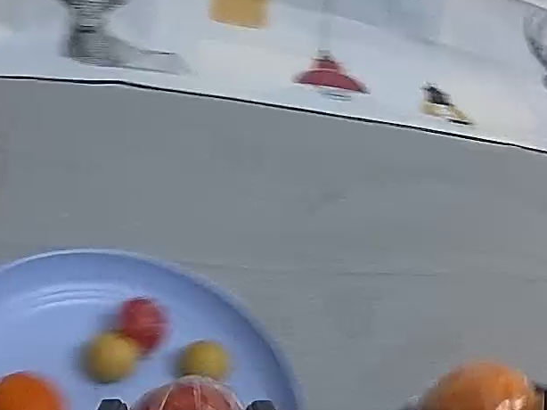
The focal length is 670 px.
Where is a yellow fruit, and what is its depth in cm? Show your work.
Location: (111, 354)
Edges: (90, 376), (129, 338)
Apparent size = sqrt((129 - 90)^2 + (376 - 338)^2) = 54 px
True size ≈ 2.8 cm
Distance = focal length * true size / apparent size = 670 * 2.8 / 54 = 34.7 cm
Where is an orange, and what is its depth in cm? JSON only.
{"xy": [22, 402], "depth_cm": 28.9}
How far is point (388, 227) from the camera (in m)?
0.51
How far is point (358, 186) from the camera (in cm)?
54.4
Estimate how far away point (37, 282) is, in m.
0.36
